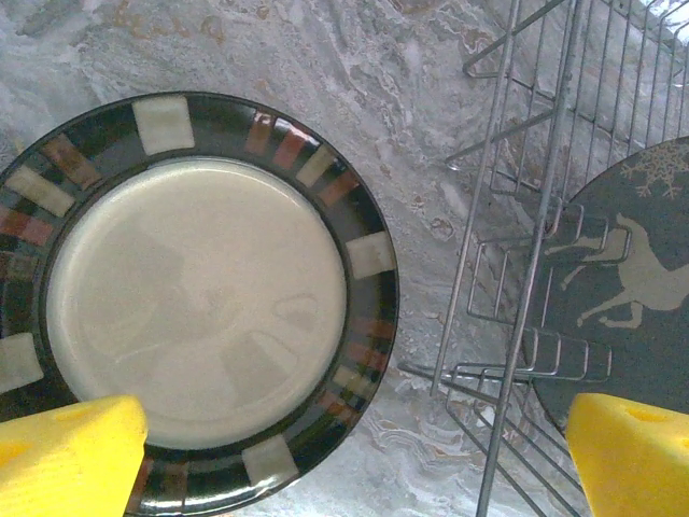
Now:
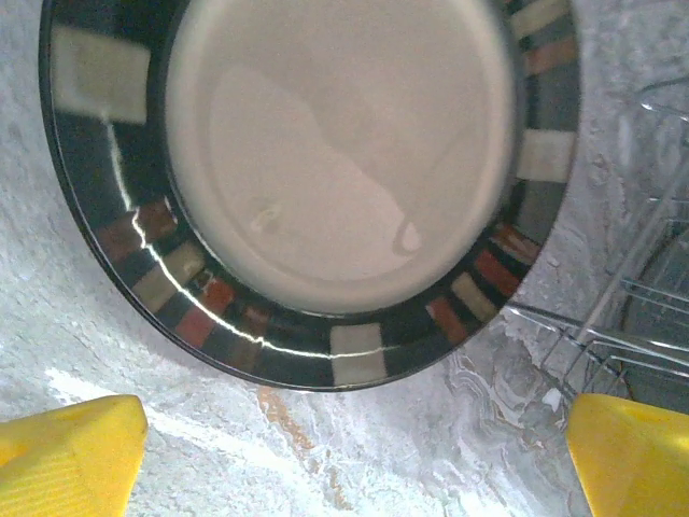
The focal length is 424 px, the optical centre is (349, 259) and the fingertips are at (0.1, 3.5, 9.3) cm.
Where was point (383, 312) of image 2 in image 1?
[282, 422]
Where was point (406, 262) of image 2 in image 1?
[289, 381]
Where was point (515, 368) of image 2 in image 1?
[436, 411]
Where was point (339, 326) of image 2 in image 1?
[248, 448]
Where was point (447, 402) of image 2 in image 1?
[383, 461]
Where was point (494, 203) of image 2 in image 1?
[344, 305]
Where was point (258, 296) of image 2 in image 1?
[176, 452]
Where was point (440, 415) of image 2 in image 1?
[382, 473]
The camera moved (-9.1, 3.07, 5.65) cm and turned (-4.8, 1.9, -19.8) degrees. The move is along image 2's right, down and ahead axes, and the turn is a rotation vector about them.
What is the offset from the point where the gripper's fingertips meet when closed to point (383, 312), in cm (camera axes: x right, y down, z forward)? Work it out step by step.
Same point in image 1: (282, 422)
Lens distortion: small
Corrected for the turn = (282, 422) rotated by (4.8, -1.9, 19.8) degrees = (225, 350)
Parallax in x = 225 - 383 = -158 px
Pixels from centre = 225 - 349 = -124 px
Depth = (focal length * move right - pixels from centre * move ahead) / parallax = (424 * (-9.1) - (-124) * 5.65) / (-158) = (-3858.4 - (-700.6)) / (-158) = -3157.8 / (-158) = 20.0 cm
Right of the camera = (x - centre x) * depth / focal length = (383 - 349) * 20.0 / 424 = 1.6 cm
Down from the camera = (y - centre y) * depth / focal length = (312 - 259) * 20.0 / 424 = 2.5 cm
Offset = (right, down, depth) - fingertips = (1.6, 2.5, 20.0) - (0.1, 3.5, 9.3) = (1.5, -1.0, 10.7) cm
Between the fingers? no
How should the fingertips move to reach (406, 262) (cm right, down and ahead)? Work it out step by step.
Same point in image 1: (289, 381)
Lens distortion: small
Corrected for the turn = (289, 381) rotated by (4.8, -1.9, 19.8) degrees = (245, 315)
Parallax in x = 245 - 406 = -161 px
Pixels from centre = 245 - 349 = -104 px
Depth = (focal length * move right - pixels from centre * move ahead) / parallax = (424 * (-9.1) - (-104) * 5.65) / (-161) = (-3858.4 - (-587.6)) / (-161) = -3270.8 / (-161) = 20.3 cm
Right of the camera = (x - centre x) * depth / focal length = (406 - 349) * 20.3 / 424 = 2.7 cm
Down from the camera = (y - centre y) * depth / focal length = (262 - 259) * 20.3 / 424 = 0.1 cm
Offset = (right, down, depth) - fingertips = (2.7, 0.1, 20.3) - (0.1, 3.5, 9.3) = (2.6, -3.4, 11.0) cm
Between the fingers? no
